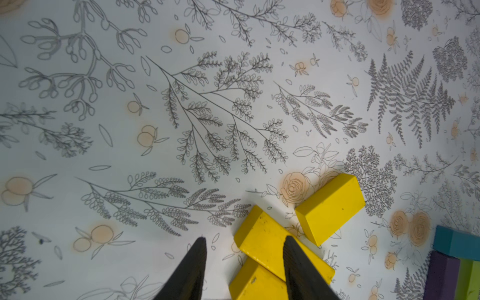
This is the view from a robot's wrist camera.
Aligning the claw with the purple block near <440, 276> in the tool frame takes 23.7 cm right and 12.9 cm down.
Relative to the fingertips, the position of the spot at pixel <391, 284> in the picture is lower.
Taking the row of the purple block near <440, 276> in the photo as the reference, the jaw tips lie above it.
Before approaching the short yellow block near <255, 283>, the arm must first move 1.0 cm right and 4.8 cm down.
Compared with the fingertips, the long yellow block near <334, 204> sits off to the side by 7.8 cm right.
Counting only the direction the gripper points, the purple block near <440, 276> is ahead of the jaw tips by 5.2 cm.
